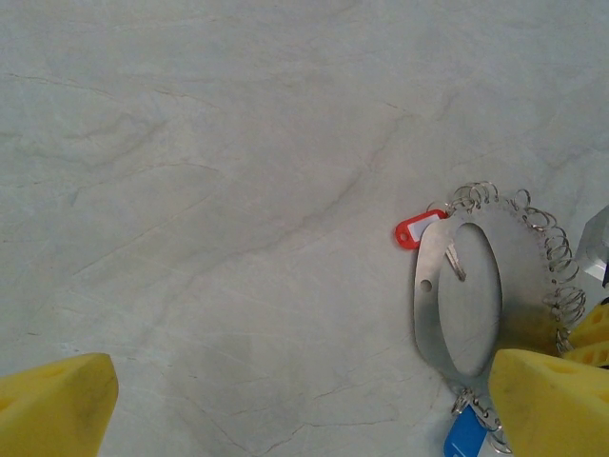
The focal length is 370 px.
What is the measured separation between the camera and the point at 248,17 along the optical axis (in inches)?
12.78

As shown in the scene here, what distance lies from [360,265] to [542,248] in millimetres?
160

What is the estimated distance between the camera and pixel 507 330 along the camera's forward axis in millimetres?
277

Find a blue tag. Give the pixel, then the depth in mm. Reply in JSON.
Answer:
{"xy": [466, 436], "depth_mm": 243}

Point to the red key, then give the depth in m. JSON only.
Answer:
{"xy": [419, 229], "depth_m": 0.289}

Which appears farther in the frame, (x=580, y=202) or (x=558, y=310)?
(x=580, y=202)

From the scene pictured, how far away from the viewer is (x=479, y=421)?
0.821 feet

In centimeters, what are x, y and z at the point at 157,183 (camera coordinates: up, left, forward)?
(3.3, 10.0, 26.4)

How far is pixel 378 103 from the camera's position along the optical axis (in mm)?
320

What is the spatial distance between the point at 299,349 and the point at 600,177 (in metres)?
0.32

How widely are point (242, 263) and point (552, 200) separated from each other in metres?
0.27

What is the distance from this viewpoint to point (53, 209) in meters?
0.25

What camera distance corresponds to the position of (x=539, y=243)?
0.31m

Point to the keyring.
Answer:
[528,276]

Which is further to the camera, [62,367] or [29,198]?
[29,198]

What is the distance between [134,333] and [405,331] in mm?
181

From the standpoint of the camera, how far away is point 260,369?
23.8cm

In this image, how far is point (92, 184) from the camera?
25.6 cm

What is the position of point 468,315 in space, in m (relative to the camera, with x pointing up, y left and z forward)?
(-0.064, -0.125, 0.275)

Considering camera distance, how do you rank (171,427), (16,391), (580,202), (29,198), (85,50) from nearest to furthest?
(16,391) < (171,427) < (29,198) < (85,50) < (580,202)
